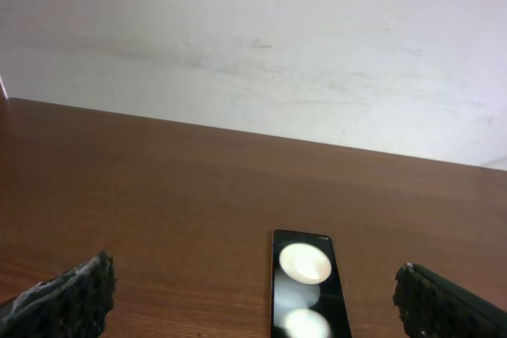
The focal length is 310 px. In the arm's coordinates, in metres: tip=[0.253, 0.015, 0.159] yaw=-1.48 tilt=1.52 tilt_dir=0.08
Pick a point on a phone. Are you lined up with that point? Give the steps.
Phone: at (308, 297)
Spot straight below the gripper: below the image
Offset right in the image ~ 0.064 m
Offset up in the image ~ 0.127 m
Image right, in the arm's axes = (cos(yaw), sin(yaw)) = (cos(-1.48), sin(-1.48)) = (0.091, -0.996)
Image up, in the arm's axes = (-sin(yaw), cos(yaw)) = (0.996, 0.091)
Move = offset right * image right + offset up * image up = 0.064 * (0.091, -0.996) + 0.127 * (0.996, 0.091) = (0.132, -0.052) m
New position = tip + move = (0.253, 0.015) + (0.132, -0.052) = (0.385, -0.037) m
Distance to move = sqrt(0.132**2 + (-0.052)**2) = 0.142 m
Lined up (within 0.02 m)? 0.142 >= 0.02, so no
